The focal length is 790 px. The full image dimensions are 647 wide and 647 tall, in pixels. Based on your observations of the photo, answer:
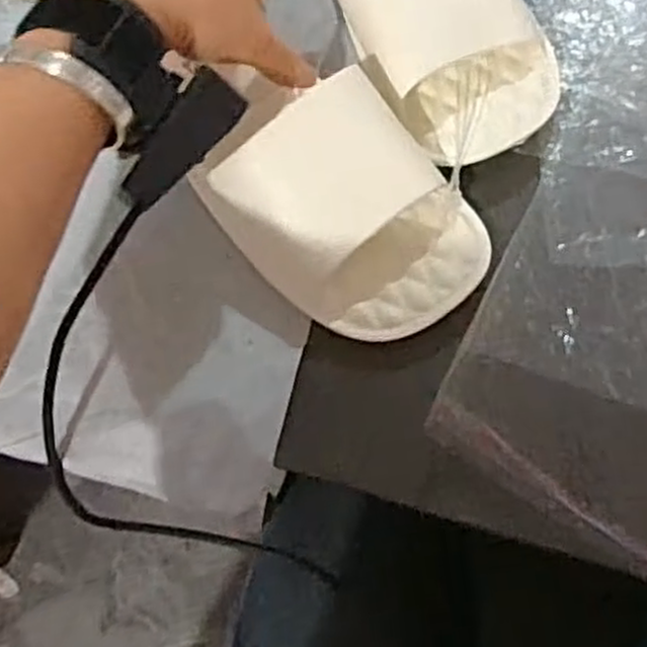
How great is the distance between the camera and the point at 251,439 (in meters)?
0.42

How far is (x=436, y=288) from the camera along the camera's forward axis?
0.41 metres

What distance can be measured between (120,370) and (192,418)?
45 millimetres

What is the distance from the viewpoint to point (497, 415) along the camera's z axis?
0.41 meters

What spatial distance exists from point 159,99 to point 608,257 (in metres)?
0.25

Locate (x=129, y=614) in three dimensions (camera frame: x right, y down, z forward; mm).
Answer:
(-232, 344, 1051)

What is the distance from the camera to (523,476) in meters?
0.39

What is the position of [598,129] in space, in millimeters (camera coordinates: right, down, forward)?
(160, -112, 435)

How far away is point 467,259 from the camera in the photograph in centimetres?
41.2

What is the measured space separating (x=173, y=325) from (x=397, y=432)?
0.13m

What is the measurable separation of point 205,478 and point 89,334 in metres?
0.10

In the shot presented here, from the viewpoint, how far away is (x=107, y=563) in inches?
41.90

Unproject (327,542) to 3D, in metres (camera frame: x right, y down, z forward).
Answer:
(0.005, 0.138, 0.543)

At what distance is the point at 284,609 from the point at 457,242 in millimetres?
270

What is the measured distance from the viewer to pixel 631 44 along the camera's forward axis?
439 mm

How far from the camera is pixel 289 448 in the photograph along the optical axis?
1.334 ft

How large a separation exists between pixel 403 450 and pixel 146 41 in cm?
23.0

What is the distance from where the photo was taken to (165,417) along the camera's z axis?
1.373ft
